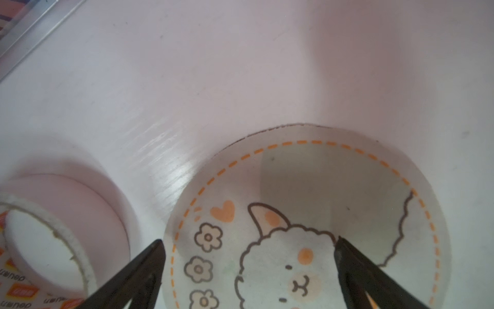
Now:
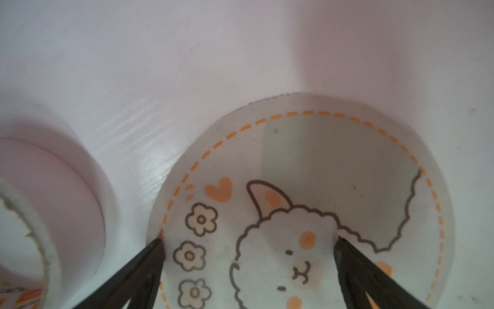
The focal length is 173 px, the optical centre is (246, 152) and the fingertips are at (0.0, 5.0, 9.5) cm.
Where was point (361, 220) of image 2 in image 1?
[357, 238]
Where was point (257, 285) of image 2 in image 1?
[260, 296]
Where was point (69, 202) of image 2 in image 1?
[102, 228]
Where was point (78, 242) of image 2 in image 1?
[108, 261]
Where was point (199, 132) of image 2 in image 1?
[204, 162]
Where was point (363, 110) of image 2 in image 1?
[354, 138]
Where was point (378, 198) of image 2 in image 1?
[371, 218]
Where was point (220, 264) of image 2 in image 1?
[226, 277]
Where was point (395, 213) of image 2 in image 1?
[389, 231]
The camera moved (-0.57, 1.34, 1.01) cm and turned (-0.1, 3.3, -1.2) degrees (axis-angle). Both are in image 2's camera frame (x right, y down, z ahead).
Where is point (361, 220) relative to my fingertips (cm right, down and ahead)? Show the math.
In image 1: (357, 238)
Lens distortion: small
Corrected for the turn = (357, 238) rotated by (0.1, -3.3, 1.2) degrees = (342, 237)
Shift in x = 342 - 361 = -19 px
Pixels from centre = 342 - 246 = 96 px
Depth = (focal length · move right - pixels from centre · move ahead) / shift = (173 · (-0.57) - 96 · 1.01) / (-19) = (-98.61 - 96.96) / (-19) = -195.57 / (-19) = 10.3 cm
Right of the camera ≈ 6.9 cm
Down from the camera ≈ 3.8 cm
From the fingertips = (right, down, depth) - fingertips = (6.9, 3.8, 10.3) - (0.0, 5.0, 9.5) = (6.9, -1.2, 0.8) cm
If I closed now, would that point be between the fingertips? no
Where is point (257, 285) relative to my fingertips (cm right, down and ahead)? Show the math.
In image 1: (260, 296)
Lens distortion: small
Corrected for the turn = (260, 296) rotated by (0.1, -3.3, 1.2) degrees = (247, 295)
Shift in x = 247 - 257 = -10 px
Pixels from centre = 247 - 246 = 1 px
Depth = (focal length · move right - pixels from centre · move ahead) / shift = (173 · (-0.57) - 1 · 1.01) / (-10) = (-98.61 - 1.01) / (-10) = -99.62 / (-10) = 10.0 cm
Right of the camera ≈ 0.6 cm
Down from the camera ≈ 7.2 cm
From the fingertips = (right, down, depth) - fingertips = (0.6, 7.2, 10.0) - (0.0, 5.0, 9.5) = (0.6, 2.2, 0.5) cm
If I closed now, would that point be between the fingertips? no
